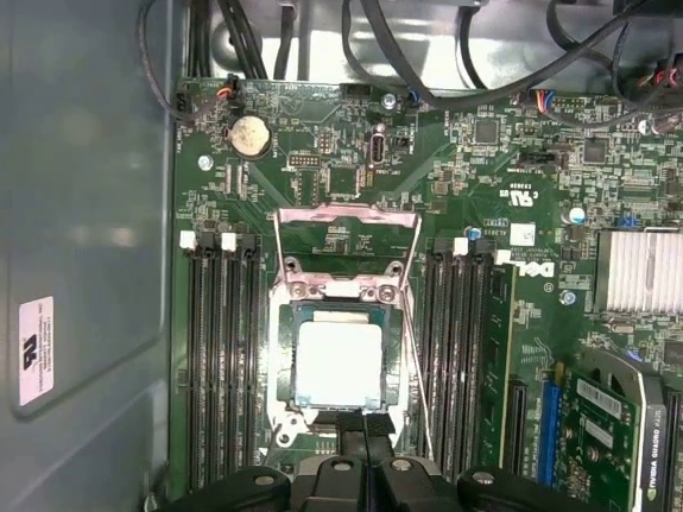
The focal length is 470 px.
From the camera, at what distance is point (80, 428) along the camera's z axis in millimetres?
169

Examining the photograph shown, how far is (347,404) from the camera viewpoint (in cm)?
24.9

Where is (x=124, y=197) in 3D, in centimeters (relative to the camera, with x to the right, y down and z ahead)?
(-9.1, -2.4, 19.6)

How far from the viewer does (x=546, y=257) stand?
0.25 m

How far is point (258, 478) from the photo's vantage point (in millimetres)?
104

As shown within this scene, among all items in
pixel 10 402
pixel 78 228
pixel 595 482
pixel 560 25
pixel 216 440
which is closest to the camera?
pixel 10 402

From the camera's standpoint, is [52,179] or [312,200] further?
[312,200]

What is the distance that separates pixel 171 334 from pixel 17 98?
0.501ft

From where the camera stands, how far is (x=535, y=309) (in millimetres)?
254

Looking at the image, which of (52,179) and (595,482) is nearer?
(52,179)

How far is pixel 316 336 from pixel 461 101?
141 mm

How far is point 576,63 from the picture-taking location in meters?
0.26

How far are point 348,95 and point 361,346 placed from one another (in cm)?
13.1

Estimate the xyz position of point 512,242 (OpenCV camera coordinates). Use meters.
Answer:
(0.091, -0.007, 0.251)

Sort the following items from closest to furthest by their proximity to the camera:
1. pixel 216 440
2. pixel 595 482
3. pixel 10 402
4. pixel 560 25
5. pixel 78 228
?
pixel 10 402, pixel 78 228, pixel 595 482, pixel 560 25, pixel 216 440

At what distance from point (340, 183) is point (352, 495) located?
17.4 cm

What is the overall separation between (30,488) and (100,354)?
0.171 ft

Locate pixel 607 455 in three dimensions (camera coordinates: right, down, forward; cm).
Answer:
(11.4, 8.5, 20.0)

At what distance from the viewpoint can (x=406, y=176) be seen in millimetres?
249

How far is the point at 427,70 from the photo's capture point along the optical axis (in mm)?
258

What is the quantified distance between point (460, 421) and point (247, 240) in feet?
0.49

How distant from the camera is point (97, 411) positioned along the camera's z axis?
18.3 cm
